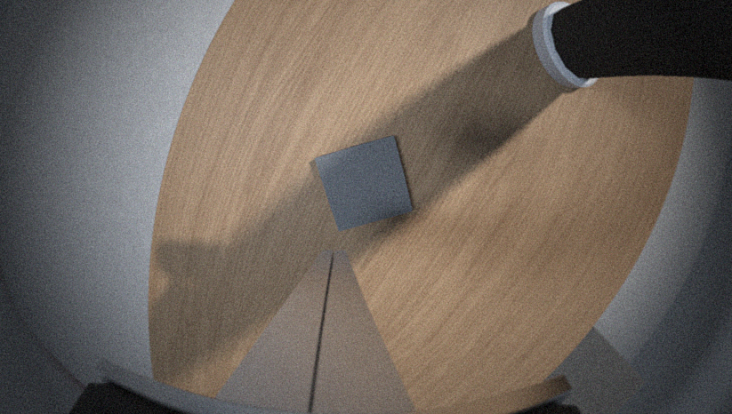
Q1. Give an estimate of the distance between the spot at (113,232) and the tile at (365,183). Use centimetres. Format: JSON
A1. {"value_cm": 168.1}

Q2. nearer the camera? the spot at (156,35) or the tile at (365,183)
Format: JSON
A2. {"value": "tile at (365,183)"}

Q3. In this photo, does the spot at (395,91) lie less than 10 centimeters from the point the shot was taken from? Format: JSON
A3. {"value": false}

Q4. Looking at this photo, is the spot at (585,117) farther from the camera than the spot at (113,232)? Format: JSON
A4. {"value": false}

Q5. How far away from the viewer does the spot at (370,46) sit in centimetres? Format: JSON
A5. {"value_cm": 18.4}

